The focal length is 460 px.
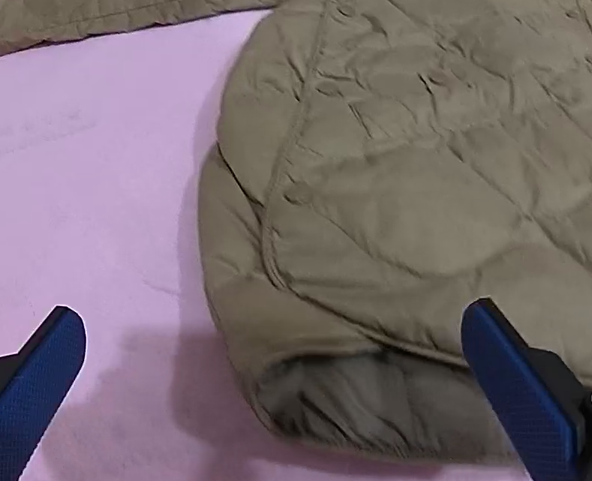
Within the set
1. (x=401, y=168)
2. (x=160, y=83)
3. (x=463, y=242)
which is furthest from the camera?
(x=160, y=83)

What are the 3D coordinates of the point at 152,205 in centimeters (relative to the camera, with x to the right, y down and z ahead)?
(-8.5, -2.0, 26.4)

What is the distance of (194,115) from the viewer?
0.31 m

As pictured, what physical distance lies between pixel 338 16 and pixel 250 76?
3.97 inches

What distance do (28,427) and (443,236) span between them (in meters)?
0.19

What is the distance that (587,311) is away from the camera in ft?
0.61

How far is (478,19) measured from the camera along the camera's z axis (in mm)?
327

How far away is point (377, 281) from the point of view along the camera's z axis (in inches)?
7.92

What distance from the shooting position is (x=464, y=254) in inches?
8.19

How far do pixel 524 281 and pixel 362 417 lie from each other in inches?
3.75

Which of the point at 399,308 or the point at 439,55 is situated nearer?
the point at 399,308

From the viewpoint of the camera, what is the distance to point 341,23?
1.060ft

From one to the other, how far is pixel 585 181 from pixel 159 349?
249 millimetres

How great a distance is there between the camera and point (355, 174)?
0.795 feet

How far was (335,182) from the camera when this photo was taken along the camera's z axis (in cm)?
23.9

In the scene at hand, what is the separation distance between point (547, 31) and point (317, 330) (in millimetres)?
328

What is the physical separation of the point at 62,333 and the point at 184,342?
12.1 centimetres

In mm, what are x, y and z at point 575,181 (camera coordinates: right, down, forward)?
(162, -28, 230)

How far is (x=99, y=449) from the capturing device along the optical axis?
0.19 m

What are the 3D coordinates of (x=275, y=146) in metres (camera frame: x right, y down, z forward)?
(-0.011, -0.053, 0.258)

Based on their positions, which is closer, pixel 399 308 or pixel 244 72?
pixel 399 308

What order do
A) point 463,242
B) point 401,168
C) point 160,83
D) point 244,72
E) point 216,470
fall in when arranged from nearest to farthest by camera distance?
point 216,470, point 463,242, point 401,168, point 244,72, point 160,83
